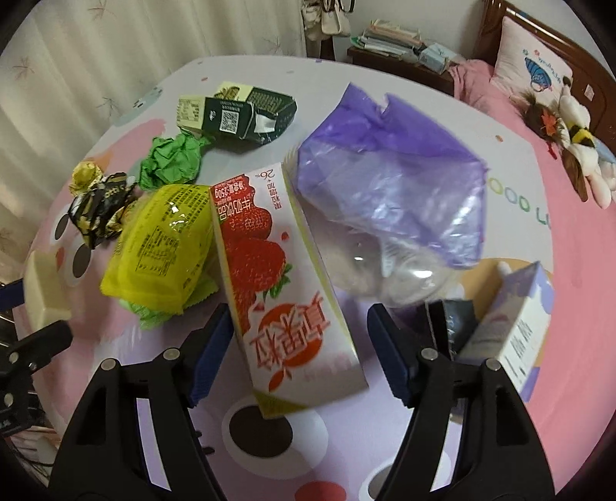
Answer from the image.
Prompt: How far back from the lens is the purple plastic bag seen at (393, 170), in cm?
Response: It's roughly 11.1 centimeters from the lens.

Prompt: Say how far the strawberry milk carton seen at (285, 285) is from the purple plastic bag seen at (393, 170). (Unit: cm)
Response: Somewhere around 7.8 centimeters.

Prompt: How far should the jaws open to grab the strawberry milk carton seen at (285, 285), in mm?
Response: Looks like 48 millimeters.

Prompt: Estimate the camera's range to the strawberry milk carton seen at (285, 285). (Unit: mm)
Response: The strawberry milk carton seen at (285, 285) sits about 105 millimeters away.

